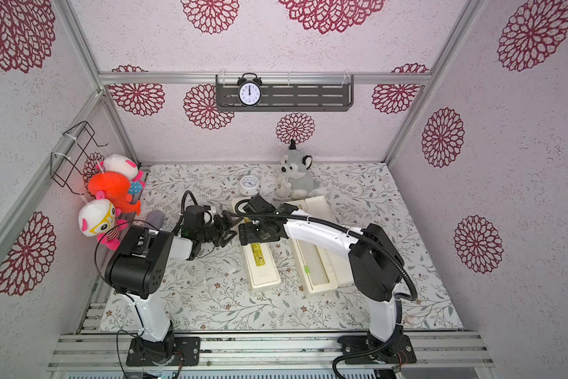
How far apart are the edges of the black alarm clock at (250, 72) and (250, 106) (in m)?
0.128
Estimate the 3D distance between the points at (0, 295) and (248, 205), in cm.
60.7
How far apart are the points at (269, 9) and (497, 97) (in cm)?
68.9
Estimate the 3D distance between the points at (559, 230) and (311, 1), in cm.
84.3
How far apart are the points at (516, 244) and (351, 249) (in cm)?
51.9
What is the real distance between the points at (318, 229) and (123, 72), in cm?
86.1
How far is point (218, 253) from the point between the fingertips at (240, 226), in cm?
12.6
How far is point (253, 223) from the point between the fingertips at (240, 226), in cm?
13.6
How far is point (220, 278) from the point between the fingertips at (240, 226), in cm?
18.9
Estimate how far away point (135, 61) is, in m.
0.918
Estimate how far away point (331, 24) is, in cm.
83.5
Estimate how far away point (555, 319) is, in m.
0.597
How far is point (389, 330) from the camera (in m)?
0.611
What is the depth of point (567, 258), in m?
0.570
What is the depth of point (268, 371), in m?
0.729
